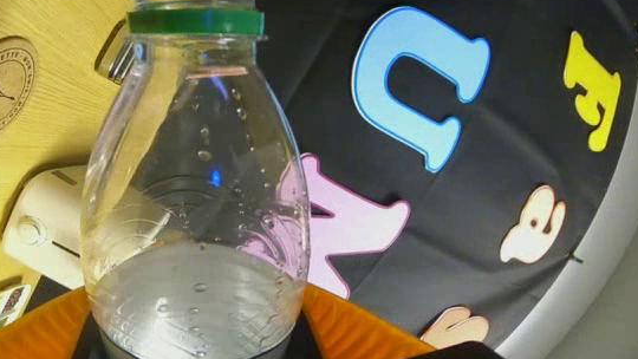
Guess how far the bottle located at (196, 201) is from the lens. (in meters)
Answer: It's roughly 0.082 meters from the lens.
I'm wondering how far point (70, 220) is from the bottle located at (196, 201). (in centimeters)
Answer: It comes to 31.5 centimeters.
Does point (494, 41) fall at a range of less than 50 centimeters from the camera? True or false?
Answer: False.
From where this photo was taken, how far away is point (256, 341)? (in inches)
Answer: I'd say 3.9 inches.
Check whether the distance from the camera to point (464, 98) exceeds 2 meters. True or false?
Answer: False.
